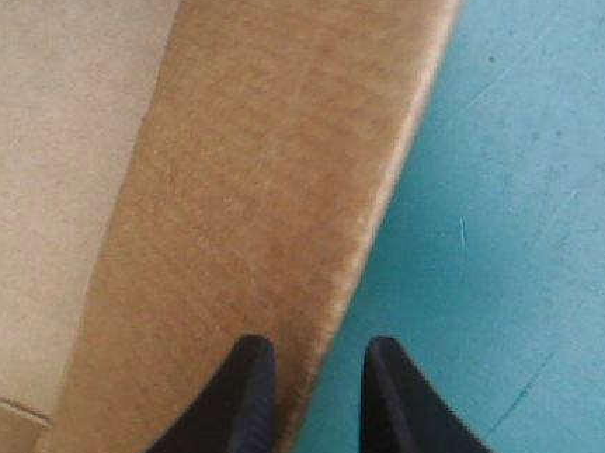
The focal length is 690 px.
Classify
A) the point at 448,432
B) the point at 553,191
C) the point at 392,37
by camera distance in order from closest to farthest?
the point at 448,432, the point at 392,37, the point at 553,191

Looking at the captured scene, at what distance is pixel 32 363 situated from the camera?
0.245 metres

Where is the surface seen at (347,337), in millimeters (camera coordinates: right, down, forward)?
(15, 37, 230)

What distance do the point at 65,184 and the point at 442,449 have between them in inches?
7.35

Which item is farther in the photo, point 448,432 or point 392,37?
point 392,37

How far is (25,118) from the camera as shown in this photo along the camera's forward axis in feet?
0.780

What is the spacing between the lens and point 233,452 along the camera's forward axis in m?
0.083

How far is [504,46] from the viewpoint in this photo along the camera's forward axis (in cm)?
21.3

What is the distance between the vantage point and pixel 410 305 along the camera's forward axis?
225 mm

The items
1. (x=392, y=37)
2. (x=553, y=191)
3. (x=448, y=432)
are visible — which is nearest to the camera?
(x=448, y=432)

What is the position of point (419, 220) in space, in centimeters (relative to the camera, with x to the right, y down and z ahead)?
(3.7, -0.2, 22.2)

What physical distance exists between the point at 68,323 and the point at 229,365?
154 millimetres

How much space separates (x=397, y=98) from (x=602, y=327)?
0.435ft

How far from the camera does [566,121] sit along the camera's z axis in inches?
8.35

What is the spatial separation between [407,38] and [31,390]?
19.1 cm

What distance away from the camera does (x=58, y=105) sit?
236 mm

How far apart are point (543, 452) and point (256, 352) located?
0.490ft

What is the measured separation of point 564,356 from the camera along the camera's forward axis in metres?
0.219

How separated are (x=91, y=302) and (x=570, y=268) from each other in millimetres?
155

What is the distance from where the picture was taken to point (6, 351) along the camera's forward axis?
9.71 inches

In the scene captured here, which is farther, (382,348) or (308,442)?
(308,442)

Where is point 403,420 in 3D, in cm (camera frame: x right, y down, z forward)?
(1.3, 2.5, 9.1)
